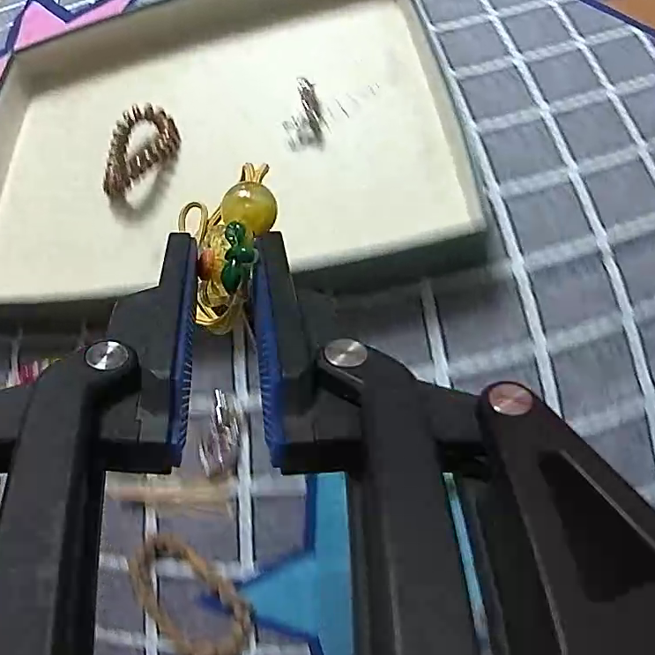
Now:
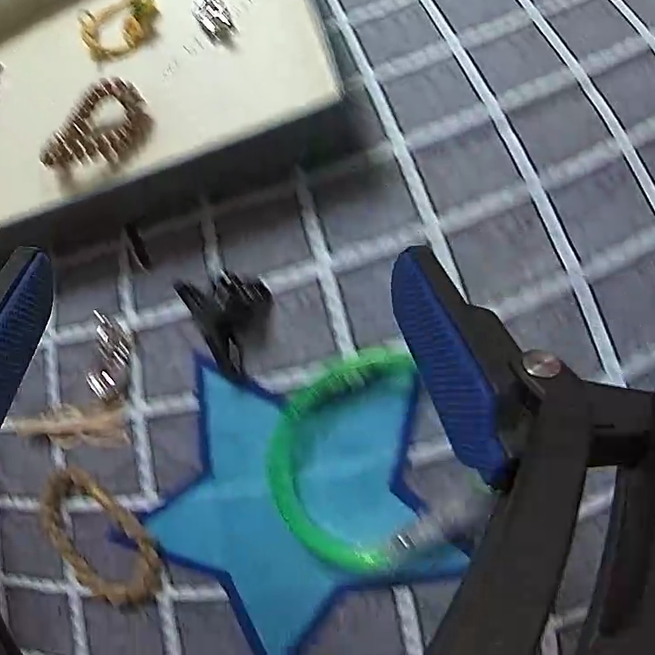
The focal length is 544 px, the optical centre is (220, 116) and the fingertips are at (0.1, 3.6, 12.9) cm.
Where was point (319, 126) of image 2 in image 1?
[458, 244]
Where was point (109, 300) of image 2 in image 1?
[221, 377]
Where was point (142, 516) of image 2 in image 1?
[237, 584]
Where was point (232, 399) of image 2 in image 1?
[340, 486]
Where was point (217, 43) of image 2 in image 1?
[341, 127]
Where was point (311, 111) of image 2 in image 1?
[459, 230]
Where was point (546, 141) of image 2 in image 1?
[643, 277]
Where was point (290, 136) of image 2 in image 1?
[431, 248]
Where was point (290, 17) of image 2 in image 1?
[423, 116]
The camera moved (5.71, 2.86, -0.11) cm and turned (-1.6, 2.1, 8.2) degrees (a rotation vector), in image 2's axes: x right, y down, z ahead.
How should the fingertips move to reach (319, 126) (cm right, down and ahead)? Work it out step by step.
In image 1: (458, 244)
Lens distortion: too large to triangulate
Depth ≈ 20.6 cm
Right of the camera = (x − centre x) × depth / focal length = (319 − 220) × 20.6 / 544 = 3.7 cm
Down from the camera = (y − centre y) × depth / focal length = (126 − 116) × 20.6 / 544 = 0.4 cm
Offset = (right, down, depth) − fingertips = (3.7, 0.4, 20.6) − (0.1, 3.6, 12.9) = (3.6, -3.2, 7.7) cm
If I closed now, would that point be between the fingertips? no
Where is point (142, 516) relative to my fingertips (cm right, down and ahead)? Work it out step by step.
In image 1: (237, 584)
Lens distortion: too large to triangulate
Depth ≈ 16.5 cm
Right of the camera ≈ -3.0 cm
Down from the camera ≈ 15.3 cm
Offset = (right, down, depth) − fingertips = (-3.0, 15.3, 16.5) − (0.1, 3.6, 12.9) = (-3.1, 11.7, 3.6) cm
If I closed now, would that point be between the fingertips? no
